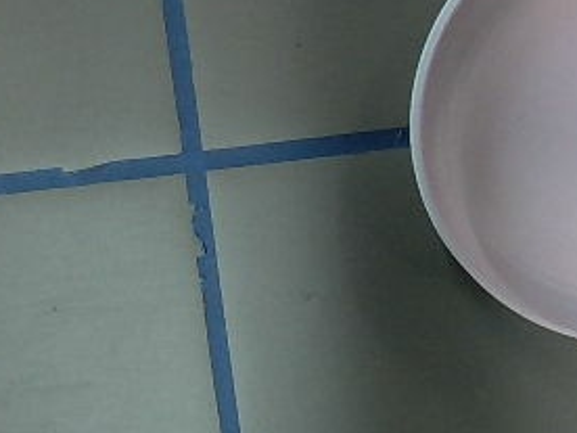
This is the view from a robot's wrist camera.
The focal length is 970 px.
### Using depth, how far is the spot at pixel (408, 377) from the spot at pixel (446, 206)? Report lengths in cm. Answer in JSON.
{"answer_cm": 9.5}

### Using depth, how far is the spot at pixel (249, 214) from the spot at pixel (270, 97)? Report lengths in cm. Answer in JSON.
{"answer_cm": 5.8}

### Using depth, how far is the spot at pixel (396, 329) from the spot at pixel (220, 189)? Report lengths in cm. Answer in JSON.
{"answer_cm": 11.3}

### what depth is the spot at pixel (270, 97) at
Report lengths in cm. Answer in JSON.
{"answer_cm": 47.6}

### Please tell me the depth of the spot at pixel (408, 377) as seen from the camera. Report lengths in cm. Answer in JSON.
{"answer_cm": 49.1}

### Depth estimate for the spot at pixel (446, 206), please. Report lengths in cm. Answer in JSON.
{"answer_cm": 45.5}

